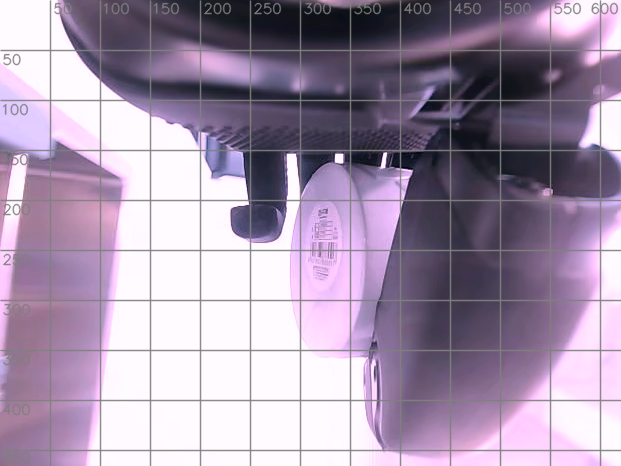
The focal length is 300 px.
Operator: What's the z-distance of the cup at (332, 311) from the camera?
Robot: 8.5 cm
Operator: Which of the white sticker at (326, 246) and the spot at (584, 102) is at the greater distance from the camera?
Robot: The white sticker at (326, 246)
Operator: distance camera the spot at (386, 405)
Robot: 6.9 cm
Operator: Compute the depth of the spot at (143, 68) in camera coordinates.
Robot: 4.8 cm
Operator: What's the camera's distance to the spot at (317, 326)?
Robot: 9.2 cm
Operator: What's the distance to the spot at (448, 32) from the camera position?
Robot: 4.0 cm
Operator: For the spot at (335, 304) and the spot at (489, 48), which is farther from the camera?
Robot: The spot at (335, 304)
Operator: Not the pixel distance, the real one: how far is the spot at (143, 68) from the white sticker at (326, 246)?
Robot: 5.9 cm
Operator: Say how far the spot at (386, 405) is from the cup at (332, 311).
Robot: 2.7 cm
